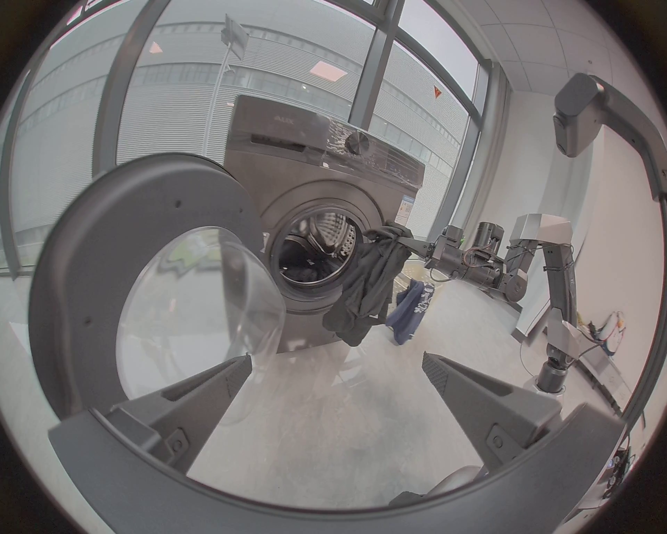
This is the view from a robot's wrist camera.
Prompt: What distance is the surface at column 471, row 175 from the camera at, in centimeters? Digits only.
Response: 162.0

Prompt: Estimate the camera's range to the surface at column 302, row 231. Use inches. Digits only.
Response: 30.2

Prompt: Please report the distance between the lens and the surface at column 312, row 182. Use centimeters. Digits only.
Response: 41.5

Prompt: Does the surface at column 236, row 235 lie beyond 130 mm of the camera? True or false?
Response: True

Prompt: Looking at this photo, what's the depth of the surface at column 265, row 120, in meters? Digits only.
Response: 0.289

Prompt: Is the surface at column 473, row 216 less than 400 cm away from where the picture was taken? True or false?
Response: True

